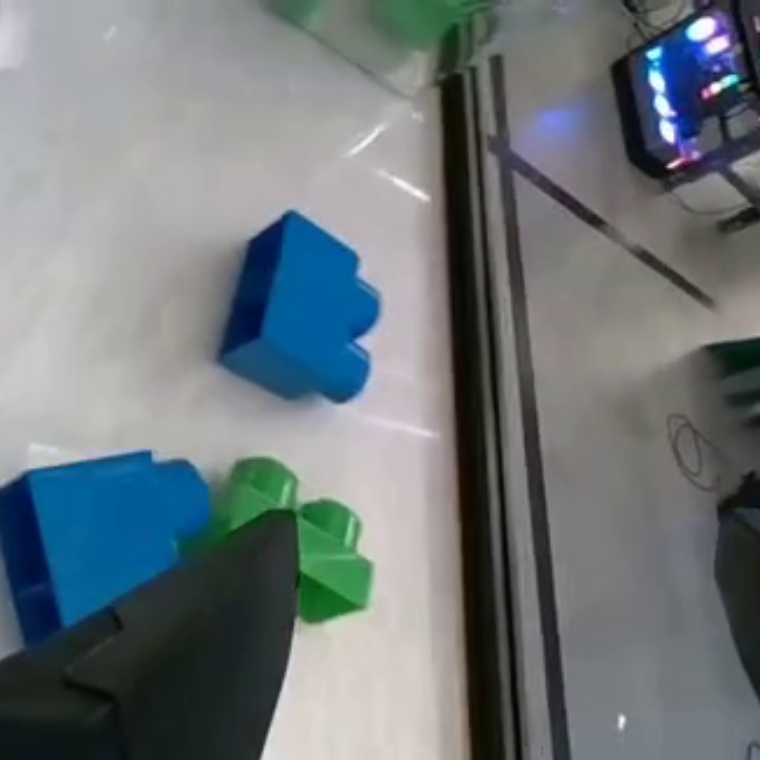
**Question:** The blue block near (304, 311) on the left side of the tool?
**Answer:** yes

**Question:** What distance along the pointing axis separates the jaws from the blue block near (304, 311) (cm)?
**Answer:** 19.7

